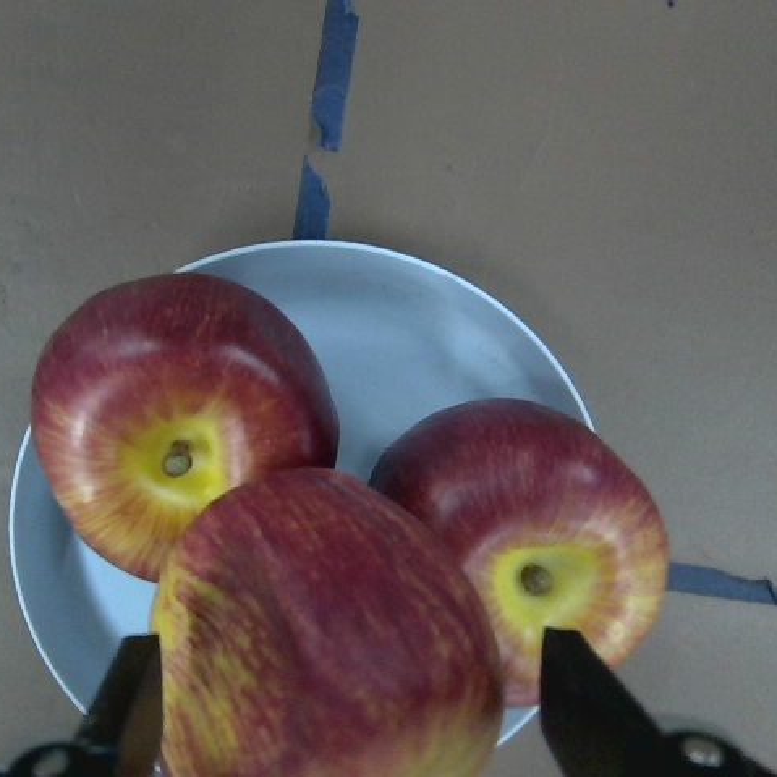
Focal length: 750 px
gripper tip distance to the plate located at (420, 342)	10 centimetres
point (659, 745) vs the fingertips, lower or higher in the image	lower
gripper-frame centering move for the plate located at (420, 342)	right 3 centimetres; up 7 centimetres
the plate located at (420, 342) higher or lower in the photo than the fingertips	higher
